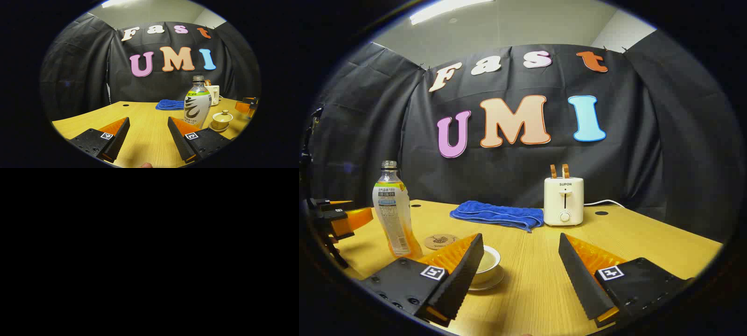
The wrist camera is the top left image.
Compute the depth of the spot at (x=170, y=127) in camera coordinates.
Approximately 11.5 cm.

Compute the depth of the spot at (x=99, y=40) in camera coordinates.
Approximately 60.2 cm.

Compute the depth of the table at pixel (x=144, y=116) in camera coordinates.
Approximately 34.9 cm.

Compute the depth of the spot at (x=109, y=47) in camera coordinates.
Approximately 74.4 cm.

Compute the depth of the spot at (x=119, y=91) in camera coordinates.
Approximately 76.6 cm.

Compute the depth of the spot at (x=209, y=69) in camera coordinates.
Approximately 58.9 cm.

